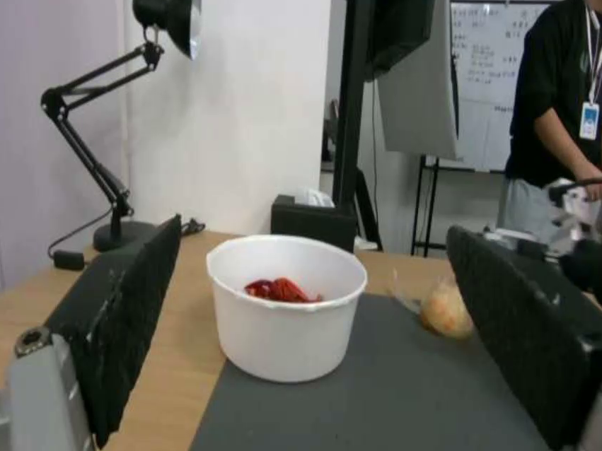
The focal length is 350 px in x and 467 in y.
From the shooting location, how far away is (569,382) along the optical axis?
8.2 cm

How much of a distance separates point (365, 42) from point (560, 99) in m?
1.052

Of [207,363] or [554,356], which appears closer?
[554,356]

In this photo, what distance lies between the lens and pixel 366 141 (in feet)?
9.543

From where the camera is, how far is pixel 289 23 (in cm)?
85.8

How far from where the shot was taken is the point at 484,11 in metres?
2.594

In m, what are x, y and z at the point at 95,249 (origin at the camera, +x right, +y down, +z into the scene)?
(-0.477, 0.040, 0.771)

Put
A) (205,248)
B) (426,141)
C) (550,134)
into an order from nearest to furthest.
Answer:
(205,248)
(550,134)
(426,141)

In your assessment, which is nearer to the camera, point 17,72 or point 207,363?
point 207,363

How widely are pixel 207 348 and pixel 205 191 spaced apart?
0.514 meters

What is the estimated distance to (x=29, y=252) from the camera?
3.260ft

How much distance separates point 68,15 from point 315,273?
83.7 centimetres

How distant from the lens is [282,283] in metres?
0.582

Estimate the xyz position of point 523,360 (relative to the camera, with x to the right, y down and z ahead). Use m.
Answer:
(0.061, 0.028, 0.096)

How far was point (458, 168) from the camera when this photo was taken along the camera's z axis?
2689mm

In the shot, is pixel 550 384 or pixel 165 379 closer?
pixel 550 384

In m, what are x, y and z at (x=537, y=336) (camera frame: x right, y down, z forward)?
(0.062, 0.022, 0.091)

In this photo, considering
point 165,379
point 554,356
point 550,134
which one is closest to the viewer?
point 554,356

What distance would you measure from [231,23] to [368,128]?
2166mm

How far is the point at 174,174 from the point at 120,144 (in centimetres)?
15.2

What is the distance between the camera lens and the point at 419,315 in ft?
2.025

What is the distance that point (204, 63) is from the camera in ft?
2.919

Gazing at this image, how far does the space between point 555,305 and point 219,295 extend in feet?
1.271
